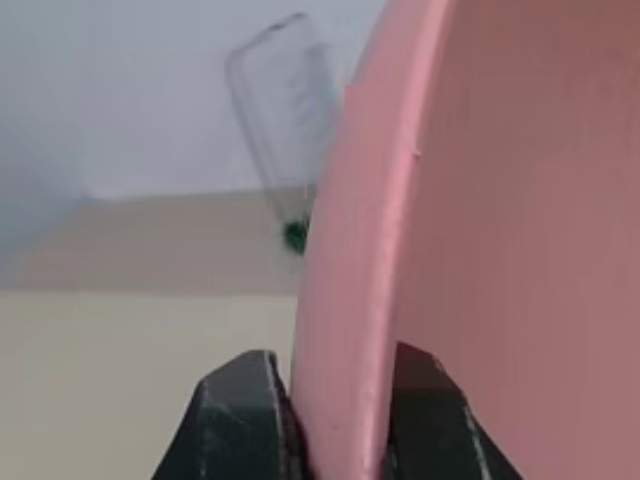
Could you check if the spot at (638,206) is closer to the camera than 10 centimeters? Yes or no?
no
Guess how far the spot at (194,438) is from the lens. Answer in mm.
Approximately 70 millimeters.
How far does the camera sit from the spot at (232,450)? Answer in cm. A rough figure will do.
7 centimeters or so.
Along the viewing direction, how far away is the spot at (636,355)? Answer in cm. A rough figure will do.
That's 18 centimeters.
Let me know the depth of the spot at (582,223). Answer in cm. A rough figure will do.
17 centimeters from the camera.
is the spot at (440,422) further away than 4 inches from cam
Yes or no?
no
